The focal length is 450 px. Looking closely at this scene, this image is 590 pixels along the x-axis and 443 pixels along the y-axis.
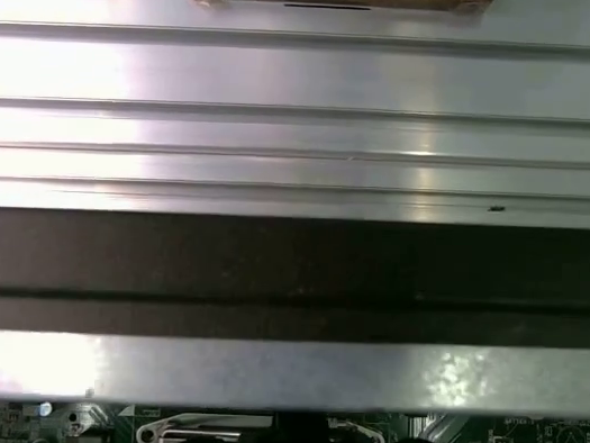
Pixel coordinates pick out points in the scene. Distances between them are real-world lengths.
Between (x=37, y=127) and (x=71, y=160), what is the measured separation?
2.4 centimetres

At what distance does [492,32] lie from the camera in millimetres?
237

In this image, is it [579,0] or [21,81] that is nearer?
[21,81]

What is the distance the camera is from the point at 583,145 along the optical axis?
0.236 m

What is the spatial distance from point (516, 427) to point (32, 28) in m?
0.295

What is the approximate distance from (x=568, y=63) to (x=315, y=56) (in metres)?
0.131

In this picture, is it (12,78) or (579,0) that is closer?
(12,78)

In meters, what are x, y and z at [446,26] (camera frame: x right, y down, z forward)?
(0.078, -0.101, 0.235)

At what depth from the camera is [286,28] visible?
0.229 metres

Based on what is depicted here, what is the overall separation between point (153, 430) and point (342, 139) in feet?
0.522

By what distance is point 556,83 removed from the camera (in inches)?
9.31

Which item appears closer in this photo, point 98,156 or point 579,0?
point 98,156

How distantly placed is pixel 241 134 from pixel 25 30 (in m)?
0.122

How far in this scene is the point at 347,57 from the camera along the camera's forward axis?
0.231 meters

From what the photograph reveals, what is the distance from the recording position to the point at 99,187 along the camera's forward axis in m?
0.220

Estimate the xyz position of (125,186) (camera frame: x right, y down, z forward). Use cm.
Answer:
(-8.5, -1.8, 22.1)

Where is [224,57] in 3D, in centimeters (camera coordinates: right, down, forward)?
(-3.6, -8.3, 22.6)

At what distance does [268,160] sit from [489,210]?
114 millimetres

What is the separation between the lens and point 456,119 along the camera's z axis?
0.232 metres

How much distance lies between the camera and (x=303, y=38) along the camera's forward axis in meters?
0.230

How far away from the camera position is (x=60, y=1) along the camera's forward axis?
0.222 meters
